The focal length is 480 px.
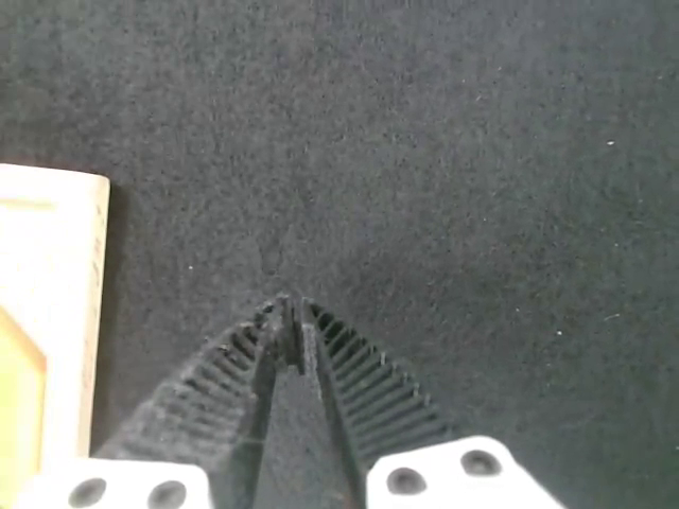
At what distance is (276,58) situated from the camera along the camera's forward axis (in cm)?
14.7

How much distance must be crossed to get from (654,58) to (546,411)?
117 millimetres

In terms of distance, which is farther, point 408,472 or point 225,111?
point 225,111

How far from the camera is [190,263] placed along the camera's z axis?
149 mm

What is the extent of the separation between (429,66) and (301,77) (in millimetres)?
39

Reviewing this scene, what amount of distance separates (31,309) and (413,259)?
0.386ft

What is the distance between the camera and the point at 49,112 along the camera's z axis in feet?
0.478

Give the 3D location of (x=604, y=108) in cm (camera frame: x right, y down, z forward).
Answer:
(8.5, -4.3, 15.2)

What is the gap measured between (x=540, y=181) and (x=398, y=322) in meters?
0.063

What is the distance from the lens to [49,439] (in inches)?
5.84

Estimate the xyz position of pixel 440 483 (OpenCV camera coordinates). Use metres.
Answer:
(0.016, 0.036, 0.073)

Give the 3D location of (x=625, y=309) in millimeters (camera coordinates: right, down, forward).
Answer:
(93, 20, 155)

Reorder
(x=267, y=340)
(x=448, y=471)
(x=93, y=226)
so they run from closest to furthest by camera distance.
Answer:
(x=448, y=471) → (x=267, y=340) → (x=93, y=226)

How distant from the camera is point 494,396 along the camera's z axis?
0.154 metres

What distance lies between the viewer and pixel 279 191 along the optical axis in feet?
0.489

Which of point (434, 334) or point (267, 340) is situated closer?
point (267, 340)

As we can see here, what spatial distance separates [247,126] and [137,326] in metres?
0.070

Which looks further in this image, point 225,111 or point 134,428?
point 225,111

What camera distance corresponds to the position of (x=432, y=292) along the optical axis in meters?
0.152

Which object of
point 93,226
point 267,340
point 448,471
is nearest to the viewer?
point 448,471

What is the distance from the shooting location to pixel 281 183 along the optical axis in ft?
0.489

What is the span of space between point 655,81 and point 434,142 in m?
0.073

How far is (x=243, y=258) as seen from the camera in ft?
0.491
